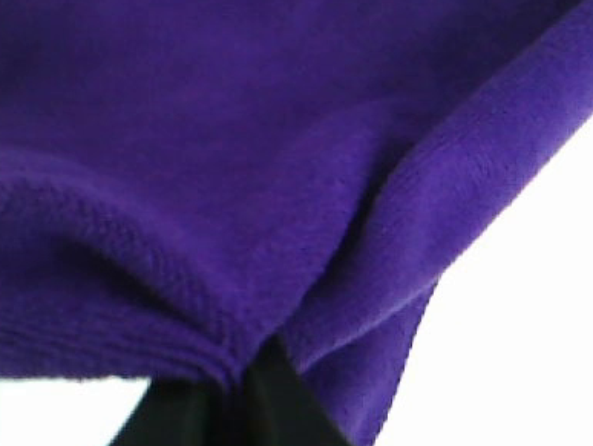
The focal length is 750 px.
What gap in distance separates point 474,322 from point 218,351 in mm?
205

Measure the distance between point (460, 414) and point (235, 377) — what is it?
0.21m

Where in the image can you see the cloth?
(192,161)

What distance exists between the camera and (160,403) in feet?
0.31

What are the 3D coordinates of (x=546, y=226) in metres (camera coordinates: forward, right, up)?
(0.304, 0.095, -0.001)

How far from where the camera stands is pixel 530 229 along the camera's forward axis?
0.30m

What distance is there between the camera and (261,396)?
0.10 meters

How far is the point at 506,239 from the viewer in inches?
11.66

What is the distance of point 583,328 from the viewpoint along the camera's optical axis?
311 mm

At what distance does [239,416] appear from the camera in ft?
0.33

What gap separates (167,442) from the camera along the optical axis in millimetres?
85

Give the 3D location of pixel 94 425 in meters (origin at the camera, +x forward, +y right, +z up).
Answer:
(0.236, -0.063, -0.063)

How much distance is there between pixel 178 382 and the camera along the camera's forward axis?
98 mm
